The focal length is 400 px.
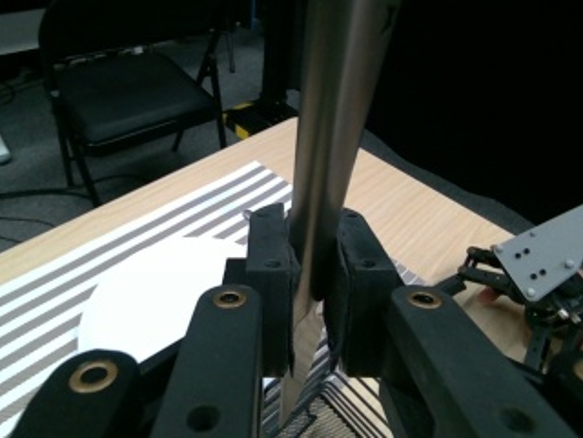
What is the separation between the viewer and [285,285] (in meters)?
0.078

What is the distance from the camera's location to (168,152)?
1598 mm

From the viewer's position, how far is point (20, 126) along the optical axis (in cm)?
167.4

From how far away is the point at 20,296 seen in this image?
1.251 ft

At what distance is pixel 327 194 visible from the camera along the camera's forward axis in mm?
77

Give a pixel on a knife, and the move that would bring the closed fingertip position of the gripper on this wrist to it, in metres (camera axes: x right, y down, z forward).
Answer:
[328,137], offset (0.003, -0.021, -0.046)

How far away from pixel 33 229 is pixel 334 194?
4.854ft

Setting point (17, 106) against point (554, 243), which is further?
point (17, 106)

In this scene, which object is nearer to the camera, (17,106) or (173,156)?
(173,156)

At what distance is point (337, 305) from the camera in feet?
0.287

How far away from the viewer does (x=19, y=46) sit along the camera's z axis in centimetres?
167.8

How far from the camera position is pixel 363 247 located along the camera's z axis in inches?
3.43

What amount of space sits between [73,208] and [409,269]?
1277 mm

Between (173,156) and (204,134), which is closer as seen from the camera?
(173,156)

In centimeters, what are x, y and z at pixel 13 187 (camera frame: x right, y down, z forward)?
(-102.7, -11.8, 140.2)

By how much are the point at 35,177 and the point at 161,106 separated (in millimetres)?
751

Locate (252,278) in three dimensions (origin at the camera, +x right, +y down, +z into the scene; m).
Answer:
(-0.008, 0.012, 0.078)

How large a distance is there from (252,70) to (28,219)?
1.382 metres
